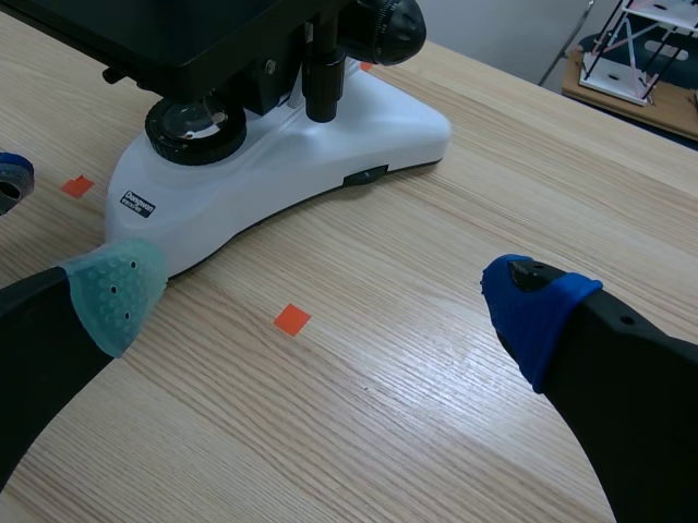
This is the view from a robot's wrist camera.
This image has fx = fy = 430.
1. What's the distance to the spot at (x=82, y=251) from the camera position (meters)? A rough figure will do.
0.32 meters.
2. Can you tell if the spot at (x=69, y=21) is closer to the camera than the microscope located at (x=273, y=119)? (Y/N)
Y.
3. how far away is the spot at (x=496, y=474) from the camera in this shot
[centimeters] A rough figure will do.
27 centimeters.
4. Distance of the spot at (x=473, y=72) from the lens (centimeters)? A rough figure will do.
49 centimeters.
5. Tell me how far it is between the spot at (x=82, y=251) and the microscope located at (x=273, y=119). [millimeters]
175 millimeters.
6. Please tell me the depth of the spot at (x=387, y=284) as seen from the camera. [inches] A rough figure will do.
13 inches.
